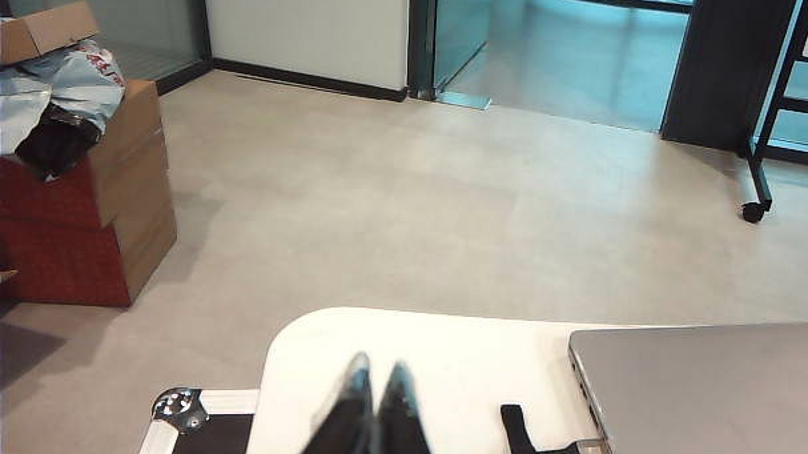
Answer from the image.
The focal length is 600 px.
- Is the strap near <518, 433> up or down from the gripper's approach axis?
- down
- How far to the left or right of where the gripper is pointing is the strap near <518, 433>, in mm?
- 56 mm to the right
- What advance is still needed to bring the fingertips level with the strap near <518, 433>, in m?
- 0.170 m
